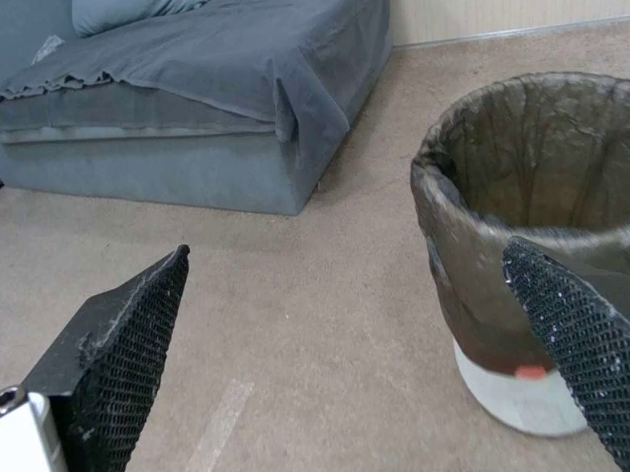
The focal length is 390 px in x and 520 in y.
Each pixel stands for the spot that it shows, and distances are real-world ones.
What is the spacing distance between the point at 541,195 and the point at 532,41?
84.0 cm

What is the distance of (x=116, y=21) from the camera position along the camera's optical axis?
51.83 inches

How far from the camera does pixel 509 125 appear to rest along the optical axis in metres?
0.504

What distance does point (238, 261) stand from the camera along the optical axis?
2.737 feet

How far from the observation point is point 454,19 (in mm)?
1277

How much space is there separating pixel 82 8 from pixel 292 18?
100.0 centimetres

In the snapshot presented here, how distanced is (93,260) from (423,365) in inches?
32.99

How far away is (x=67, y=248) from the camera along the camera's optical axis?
3.487 ft

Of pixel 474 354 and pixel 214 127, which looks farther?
pixel 214 127

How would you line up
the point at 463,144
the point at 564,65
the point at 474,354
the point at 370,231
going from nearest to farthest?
the point at 474,354 < the point at 463,144 < the point at 370,231 < the point at 564,65

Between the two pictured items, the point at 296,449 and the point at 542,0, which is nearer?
the point at 296,449

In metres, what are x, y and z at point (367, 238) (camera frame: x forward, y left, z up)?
(0.799, -0.105, -0.004)

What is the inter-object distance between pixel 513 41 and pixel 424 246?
780mm

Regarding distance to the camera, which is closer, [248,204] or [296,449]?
[296,449]

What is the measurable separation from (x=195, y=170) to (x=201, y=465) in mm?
567

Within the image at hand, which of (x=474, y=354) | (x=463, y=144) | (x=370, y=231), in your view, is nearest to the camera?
(x=474, y=354)

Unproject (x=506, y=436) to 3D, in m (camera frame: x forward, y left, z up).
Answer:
(0.486, -0.236, -0.186)

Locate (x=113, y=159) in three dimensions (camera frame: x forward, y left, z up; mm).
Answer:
(1090, 569, 162)

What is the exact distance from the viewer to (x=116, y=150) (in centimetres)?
106.0

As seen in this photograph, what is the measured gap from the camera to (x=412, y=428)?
0.523m

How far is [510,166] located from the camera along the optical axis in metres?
0.528

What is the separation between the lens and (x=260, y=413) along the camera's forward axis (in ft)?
1.919

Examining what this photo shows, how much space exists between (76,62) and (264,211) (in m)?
0.672
